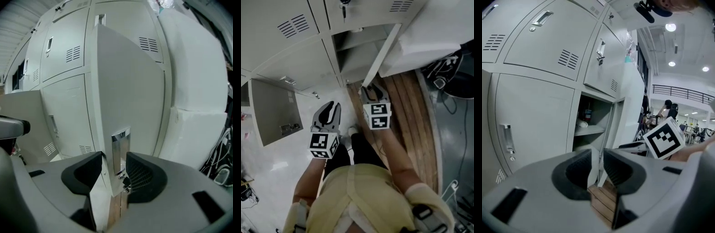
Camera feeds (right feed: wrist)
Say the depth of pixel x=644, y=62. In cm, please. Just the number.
322.4

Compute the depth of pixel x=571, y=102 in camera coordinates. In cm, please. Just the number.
25.2

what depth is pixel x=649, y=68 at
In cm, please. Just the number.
391.0

